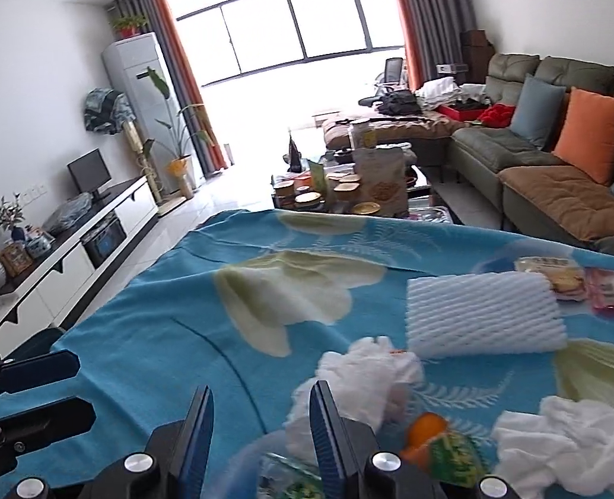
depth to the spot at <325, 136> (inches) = 97.3
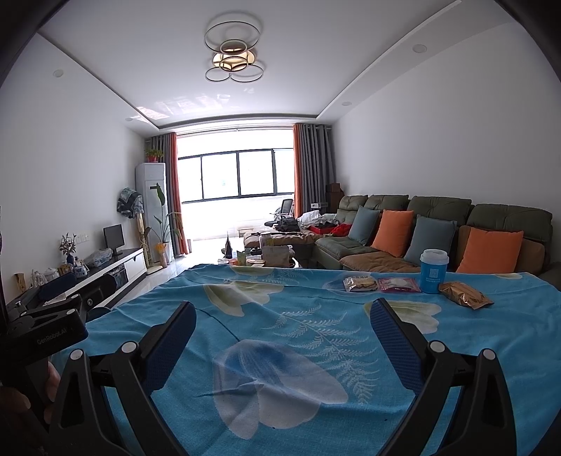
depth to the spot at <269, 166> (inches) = 197.3
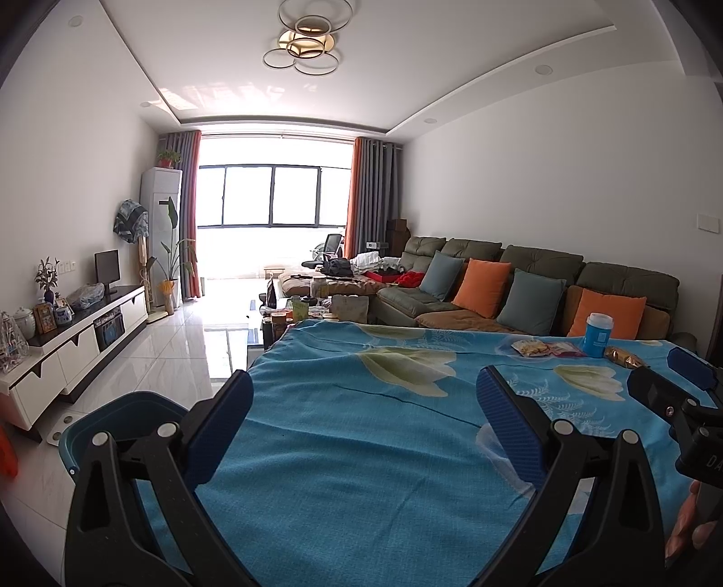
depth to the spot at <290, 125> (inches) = 119.8
